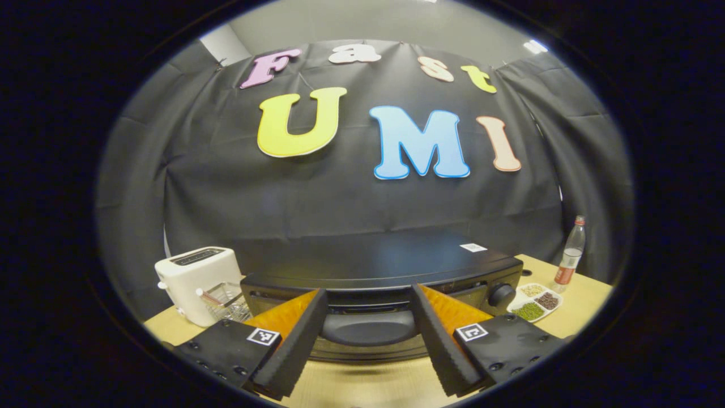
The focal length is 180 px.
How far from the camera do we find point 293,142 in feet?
1.805

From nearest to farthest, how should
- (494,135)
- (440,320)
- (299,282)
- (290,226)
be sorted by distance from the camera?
(440,320) < (299,282) < (290,226) < (494,135)

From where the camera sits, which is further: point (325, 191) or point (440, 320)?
point (325, 191)

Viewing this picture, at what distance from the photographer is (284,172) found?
0.549 metres

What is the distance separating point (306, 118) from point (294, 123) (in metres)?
0.049

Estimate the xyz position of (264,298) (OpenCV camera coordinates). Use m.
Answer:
(-0.113, 0.120, 0.162)

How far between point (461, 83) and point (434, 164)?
2.165 ft

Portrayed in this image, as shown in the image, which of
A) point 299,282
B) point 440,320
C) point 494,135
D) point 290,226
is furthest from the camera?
point 494,135

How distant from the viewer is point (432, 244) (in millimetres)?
303

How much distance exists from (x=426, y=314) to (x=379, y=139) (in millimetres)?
597

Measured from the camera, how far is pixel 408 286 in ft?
0.527

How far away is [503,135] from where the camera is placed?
0.620 m

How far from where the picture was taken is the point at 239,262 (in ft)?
1.744

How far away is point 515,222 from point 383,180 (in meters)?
0.604

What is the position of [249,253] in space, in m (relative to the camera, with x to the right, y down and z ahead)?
(-0.401, 0.185, 0.536)

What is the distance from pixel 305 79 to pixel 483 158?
0.867m

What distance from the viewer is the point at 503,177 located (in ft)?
1.934

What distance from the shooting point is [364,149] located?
0.577 meters

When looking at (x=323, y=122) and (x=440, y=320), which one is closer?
(x=440, y=320)

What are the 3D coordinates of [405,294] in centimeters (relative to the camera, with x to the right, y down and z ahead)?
(4.4, 10.0, 15.9)

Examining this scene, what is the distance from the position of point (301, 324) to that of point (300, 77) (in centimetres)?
94.4

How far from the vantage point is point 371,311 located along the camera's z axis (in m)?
0.154
